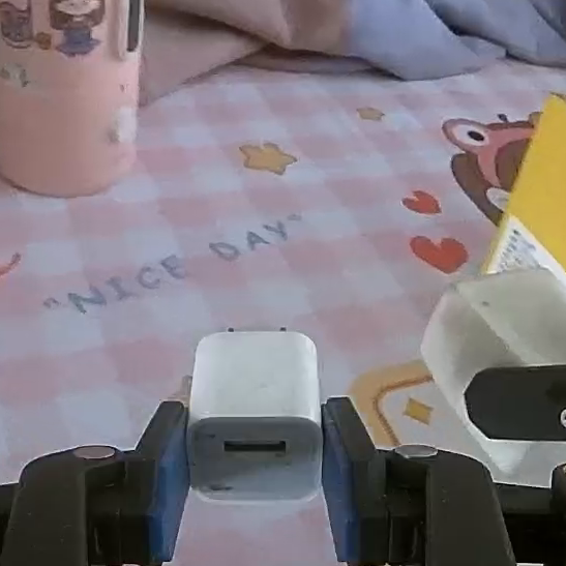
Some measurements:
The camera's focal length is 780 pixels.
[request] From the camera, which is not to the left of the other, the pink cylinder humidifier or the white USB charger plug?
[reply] The white USB charger plug
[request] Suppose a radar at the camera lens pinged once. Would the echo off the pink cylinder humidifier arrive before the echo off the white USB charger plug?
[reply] No
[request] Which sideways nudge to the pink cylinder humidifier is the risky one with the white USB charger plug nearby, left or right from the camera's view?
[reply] Right
